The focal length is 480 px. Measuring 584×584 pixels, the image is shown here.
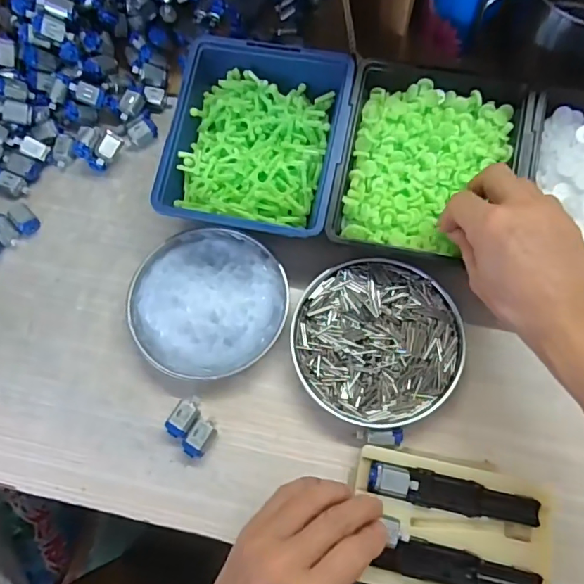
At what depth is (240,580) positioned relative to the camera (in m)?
0.295

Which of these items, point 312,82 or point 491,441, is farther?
point 312,82

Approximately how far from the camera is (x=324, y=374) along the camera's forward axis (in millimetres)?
381

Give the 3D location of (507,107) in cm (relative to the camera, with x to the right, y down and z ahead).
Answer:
(18.0, -15.4, 40.2)

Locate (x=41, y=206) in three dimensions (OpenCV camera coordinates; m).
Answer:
(-0.243, -0.083, 0.467)

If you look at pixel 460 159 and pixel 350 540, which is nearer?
pixel 350 540

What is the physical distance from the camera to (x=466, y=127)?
39.8 cm

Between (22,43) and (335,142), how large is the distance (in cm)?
31.8

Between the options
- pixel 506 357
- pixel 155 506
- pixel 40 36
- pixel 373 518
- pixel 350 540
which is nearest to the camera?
pixel 350 540

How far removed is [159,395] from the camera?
40.0 centimetres

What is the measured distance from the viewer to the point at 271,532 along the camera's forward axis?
0.302 metres

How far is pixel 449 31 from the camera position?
475mm

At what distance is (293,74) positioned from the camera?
0.433 m

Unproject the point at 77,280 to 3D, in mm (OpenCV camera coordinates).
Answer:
(-196, -11, 439)

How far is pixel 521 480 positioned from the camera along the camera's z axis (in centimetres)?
35.7

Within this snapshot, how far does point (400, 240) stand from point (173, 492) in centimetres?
26.5

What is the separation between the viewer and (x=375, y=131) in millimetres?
399

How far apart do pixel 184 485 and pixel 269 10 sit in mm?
479

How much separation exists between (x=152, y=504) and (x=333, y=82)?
1.253ft

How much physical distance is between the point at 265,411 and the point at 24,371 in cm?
20.9

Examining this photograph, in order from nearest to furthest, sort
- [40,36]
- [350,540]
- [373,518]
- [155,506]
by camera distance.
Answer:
1. [350,540]
2. [373,518]
3. [155,506]
4. [40,36]

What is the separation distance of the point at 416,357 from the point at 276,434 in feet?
0.417

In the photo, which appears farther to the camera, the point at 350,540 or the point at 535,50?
the point at 535,50
